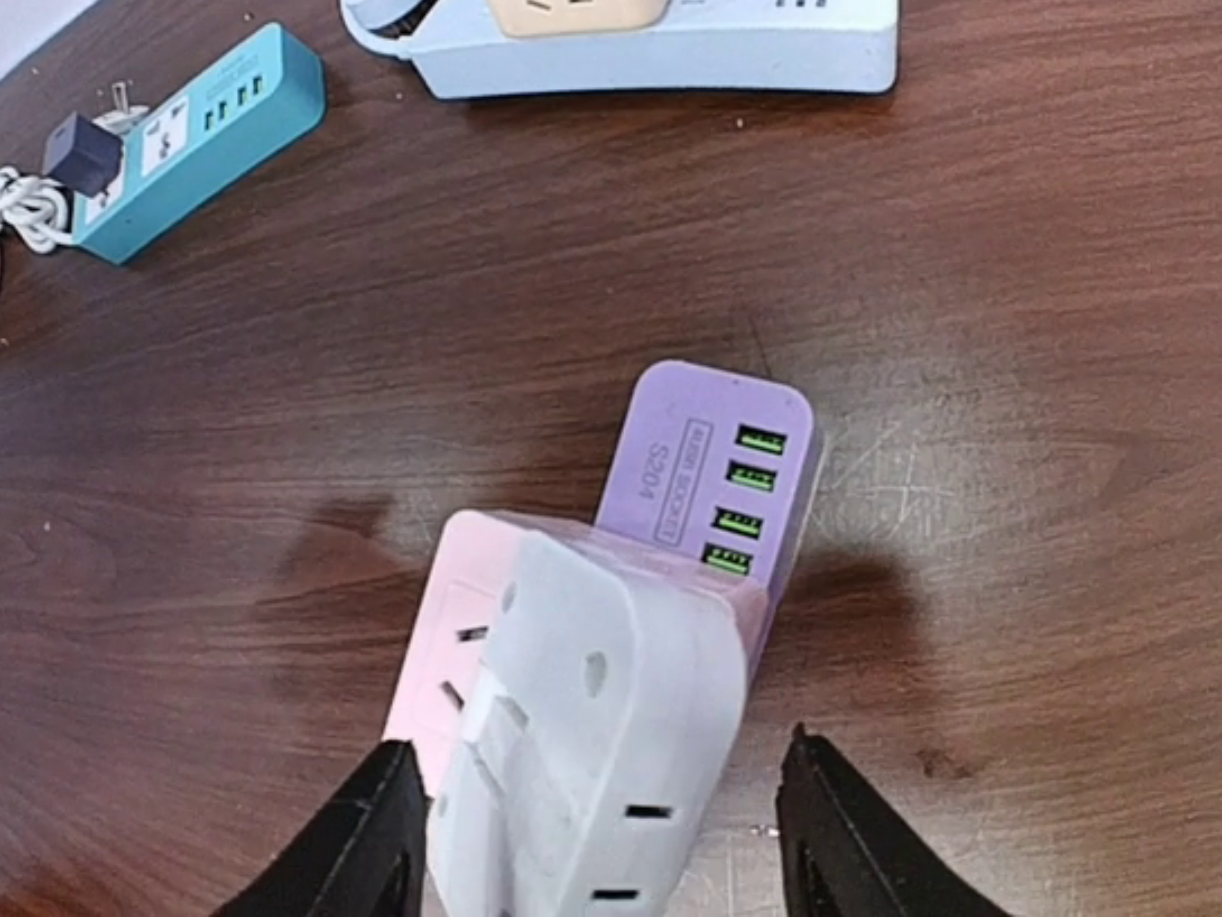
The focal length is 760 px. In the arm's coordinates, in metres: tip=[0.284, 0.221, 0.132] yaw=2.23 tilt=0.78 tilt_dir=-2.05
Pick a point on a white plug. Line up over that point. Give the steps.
White plug: pixel (590, 740)
Where the gripper would land: (601, 781)
Error right in the image ≈ 0.001 m
Error up in the image ≈ 0.007 m
Image right, in the arm's axes = (cos(yaw), sin(yaw)) = (cos(2.23), sin(2.23)) = (-0.612, 0.790)
Image up, in the arm's axes = (-sin(yaw), cos(yaw)) = (-0.790, -0.612)
Move = error right × image right + error up × image up = 0.001 × (-0.612, 0.790) + 0.007 × (-0.790, -0.612) = (-0.006, -0.003) m
New position = tip + move = (0.284, 0.221) + (-0.006, -0.003) = (0.278, 0.218) m
Distance to move = √((-0.006)² + (-0.003)²) = 0.007 m
Lined up already (within 0.02 m)? 0.007 < 0.02, so yes
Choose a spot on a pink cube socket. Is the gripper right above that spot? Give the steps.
Pink cube socket: pixel (449, 626)
Where the gripper would land: (601, 781)
Error right in the image ≈ -0.043 m
Error up in the image ≈ 0.019 m
Image right, in the arm's axes = (cos(yaw), sin(yaw)) = (cos(2.23), sin(2.23)) = (-0.612, 0.790)
Image up, in the arm's axes = (-sin(yaw), cos(yaw)) = (-0.790, -0.612)
Move = error right × image right + error up × image up = -0.043 × (-0.612, 0.790) + 0.019 × (-0.790, -0.612) = (0.011, -0.046) m
New position = tip + move = (0.284, 0.221) + (0.011, -0.046) = (0.295, 0.175) m
Distance to move = √(0.011² + (-0.046)²) = 0.047 m
Lined up (within 0.02 m)? 0.047 ≥ 0.02, so no
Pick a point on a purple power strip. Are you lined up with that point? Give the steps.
Purple power strip: pixel (725, 458)
Where the gripper would land: (601, 781)
Error right in the image ≈ -0.002 m
Error up in the image ≈ 0.059 m
Image right, in the arm's axes = (cos(yaw), sin(yaw)) = (cos(2.23), sin(2.23)) = (-0.612, 0.790)
Image up, in the arm's axes = (-sin(yaw), cos(yaw)) = (-0.790, -0.612)
Move = error right × image right + error up × image up = -0.002 × (-0.612, 0.790) + 0.059 × (-0.790, -0.612) = (-0.045, -0.038) m
New position = tip + move = (0.284, 0.221) + (-0.045, -0.038) = (0.239, 0.183) m
Distance to move = √((-0.045)² + (-0.038)²) = 0.059 m
Lined up (within 0.02 m)? 0.059 ≥ 0.02, so no
